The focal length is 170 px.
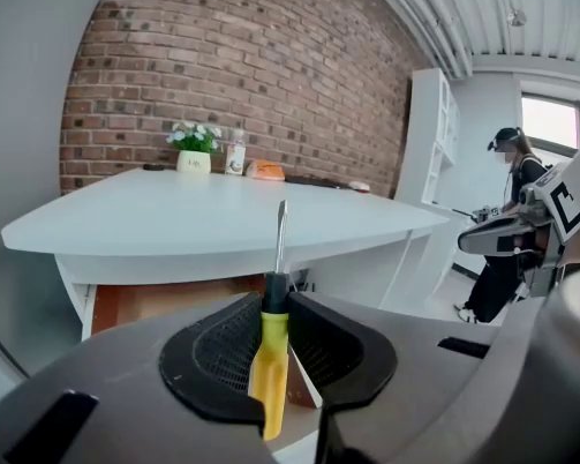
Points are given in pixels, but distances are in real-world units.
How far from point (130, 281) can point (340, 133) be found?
1116mm

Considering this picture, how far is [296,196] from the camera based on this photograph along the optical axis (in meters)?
0.44

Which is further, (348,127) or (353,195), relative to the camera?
(348,127)

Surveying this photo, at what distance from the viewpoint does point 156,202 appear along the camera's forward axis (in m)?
0.20

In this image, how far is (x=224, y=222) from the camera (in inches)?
7.53

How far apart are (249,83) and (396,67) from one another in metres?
1.34

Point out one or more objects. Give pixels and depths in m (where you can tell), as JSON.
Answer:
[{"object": "brick wall", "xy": [245, 62], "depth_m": 0.511}, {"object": "screwdriver", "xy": [269, 365]}]

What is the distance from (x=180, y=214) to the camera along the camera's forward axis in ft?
0.60

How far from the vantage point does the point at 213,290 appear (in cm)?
34.6

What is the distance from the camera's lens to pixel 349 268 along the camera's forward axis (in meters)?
0.80

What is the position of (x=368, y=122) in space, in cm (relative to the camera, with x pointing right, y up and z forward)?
(55.5, 72.6, 101.2)

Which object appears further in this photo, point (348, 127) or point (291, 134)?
point (348, 127)

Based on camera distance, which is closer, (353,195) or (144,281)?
(144,281)

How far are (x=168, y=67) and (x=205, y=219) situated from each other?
0.70m

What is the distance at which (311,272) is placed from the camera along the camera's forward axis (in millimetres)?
1016

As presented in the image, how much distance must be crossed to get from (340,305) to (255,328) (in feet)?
0.17

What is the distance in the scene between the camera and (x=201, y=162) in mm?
529

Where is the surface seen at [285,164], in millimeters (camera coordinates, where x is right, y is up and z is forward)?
(-19, 333, 819)
